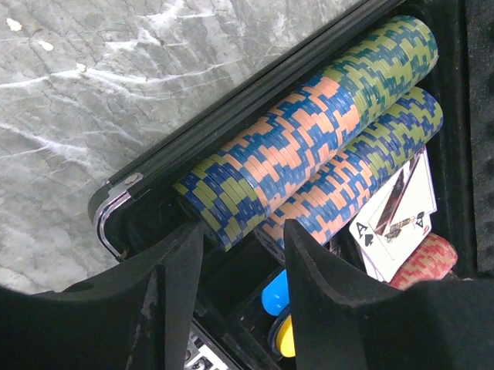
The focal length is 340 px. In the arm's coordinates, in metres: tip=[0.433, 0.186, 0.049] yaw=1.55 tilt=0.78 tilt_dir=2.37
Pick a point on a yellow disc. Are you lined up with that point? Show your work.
Yellow disc: pixel (283, 347)
Going straight down, the gripper lands at: (241, 225)
Error right in the image ~ 0.044 m
Error up in the image ~ -0.113 m
Image right, in the arm's axes = (cos(yaw), sin(yaw)) = (cos(1.55), sin(1.55)) = (0.021, 1.000)
Image up, in the arm's axes = (-sin(yaw), cos(yaw)) = (-1.000, 0.021)
Move = error right * image right + error up * image up = 0.044 * (0.021, 1.000) + (-0.113) * (-1.000, 0.021) = (0.114, 0.042) m
Goal = tip + move = (0.433, 0.186) + (0.114, 0.042) = (0.547, 0.228) m
Distance to move = sqrt(0.114**2 + 0.042**2) = 0.121 m
Lined up (within 0.02 m)? 0.121 >= 0.02, so no
